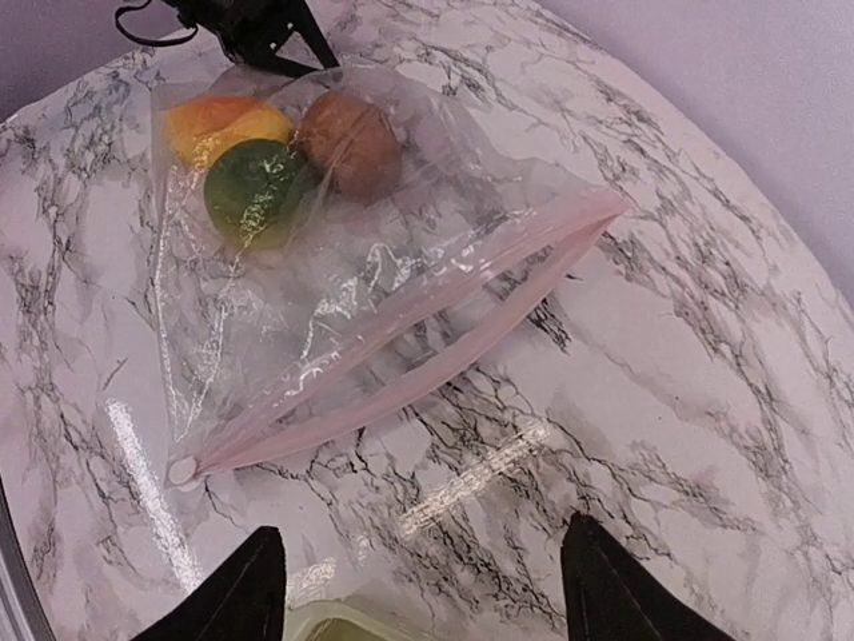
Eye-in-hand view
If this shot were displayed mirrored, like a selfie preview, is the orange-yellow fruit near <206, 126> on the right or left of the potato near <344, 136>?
right
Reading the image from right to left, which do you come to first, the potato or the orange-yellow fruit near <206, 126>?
the potato
